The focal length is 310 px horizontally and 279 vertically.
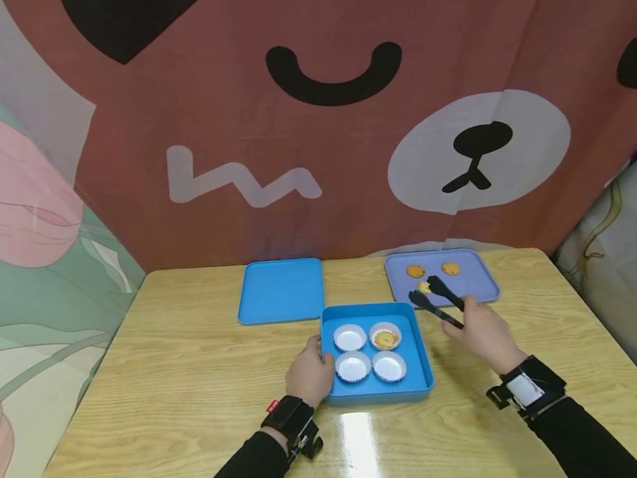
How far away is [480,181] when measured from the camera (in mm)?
609

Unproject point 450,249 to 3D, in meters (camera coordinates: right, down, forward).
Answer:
(0.335, 0.030, 0.777)

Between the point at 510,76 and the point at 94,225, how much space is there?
78.7 centimetres

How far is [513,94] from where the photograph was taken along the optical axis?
0.470m

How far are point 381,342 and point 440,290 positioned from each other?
159 millimetres

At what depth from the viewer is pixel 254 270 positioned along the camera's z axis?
2.516 ft

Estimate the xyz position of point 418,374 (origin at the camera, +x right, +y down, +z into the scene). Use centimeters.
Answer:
(18.0, 27.2, 55.5)

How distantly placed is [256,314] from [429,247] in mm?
445

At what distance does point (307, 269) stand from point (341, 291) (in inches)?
3.93

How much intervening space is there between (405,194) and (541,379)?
397mm

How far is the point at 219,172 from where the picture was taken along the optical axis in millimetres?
584

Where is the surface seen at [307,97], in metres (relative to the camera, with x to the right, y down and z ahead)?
(-0.016, -0.230, 0.461)

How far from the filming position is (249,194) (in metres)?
0.614

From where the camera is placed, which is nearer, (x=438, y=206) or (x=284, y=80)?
(x=284, y=80)

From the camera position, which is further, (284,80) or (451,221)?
(451,221)

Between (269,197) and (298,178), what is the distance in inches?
2.96

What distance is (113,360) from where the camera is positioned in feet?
2.117

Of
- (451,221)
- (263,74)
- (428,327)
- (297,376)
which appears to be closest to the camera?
(263,74)

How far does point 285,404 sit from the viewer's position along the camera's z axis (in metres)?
0.456

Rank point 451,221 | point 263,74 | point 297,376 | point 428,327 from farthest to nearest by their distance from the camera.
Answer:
point 451,221
point 428,327
point 297,376
point 263,74

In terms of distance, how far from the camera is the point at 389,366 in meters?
0.561

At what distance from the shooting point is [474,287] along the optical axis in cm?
68.5
